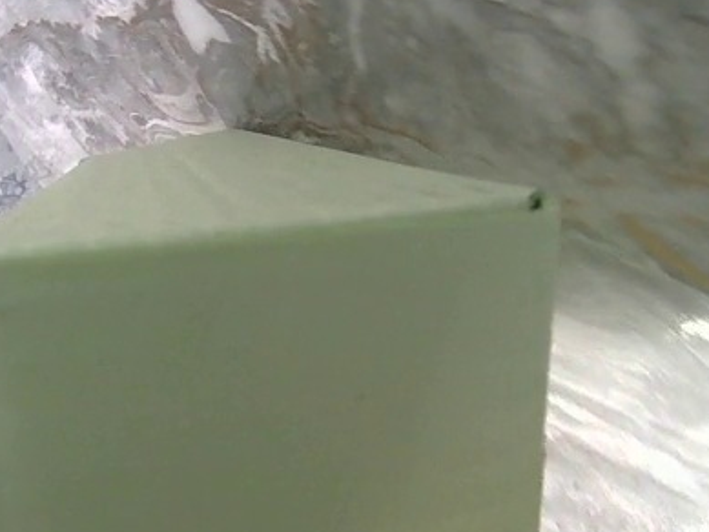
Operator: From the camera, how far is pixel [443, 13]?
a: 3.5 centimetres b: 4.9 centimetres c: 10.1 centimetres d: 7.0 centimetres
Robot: c
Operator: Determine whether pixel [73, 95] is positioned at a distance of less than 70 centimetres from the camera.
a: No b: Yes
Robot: b
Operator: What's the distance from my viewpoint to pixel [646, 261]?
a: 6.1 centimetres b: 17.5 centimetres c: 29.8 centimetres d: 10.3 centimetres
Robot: d
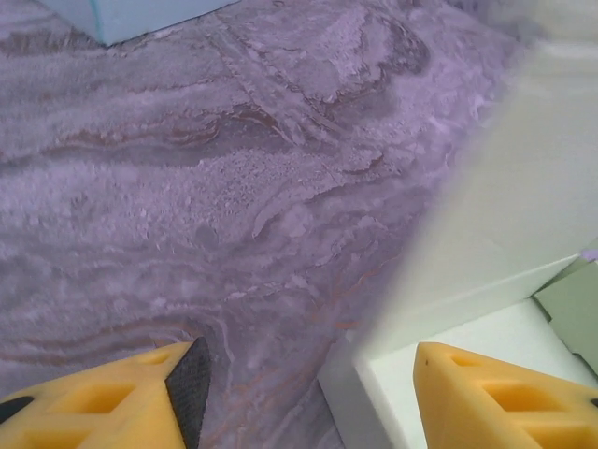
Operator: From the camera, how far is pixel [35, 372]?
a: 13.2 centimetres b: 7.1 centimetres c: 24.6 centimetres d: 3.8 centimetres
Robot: a
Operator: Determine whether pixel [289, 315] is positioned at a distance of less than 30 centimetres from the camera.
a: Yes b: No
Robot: a
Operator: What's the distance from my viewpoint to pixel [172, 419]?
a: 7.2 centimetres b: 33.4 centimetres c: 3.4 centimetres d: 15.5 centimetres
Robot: a
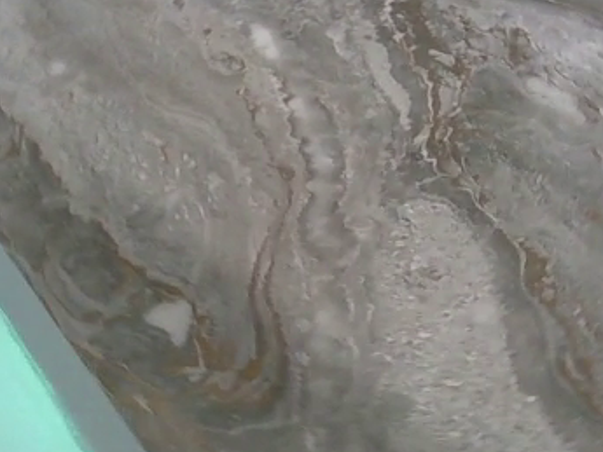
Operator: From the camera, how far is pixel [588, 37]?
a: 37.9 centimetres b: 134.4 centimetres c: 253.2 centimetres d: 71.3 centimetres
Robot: a
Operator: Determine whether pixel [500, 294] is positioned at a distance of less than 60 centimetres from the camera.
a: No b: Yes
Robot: b
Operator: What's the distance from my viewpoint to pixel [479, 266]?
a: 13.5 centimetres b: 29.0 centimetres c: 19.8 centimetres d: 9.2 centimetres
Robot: b
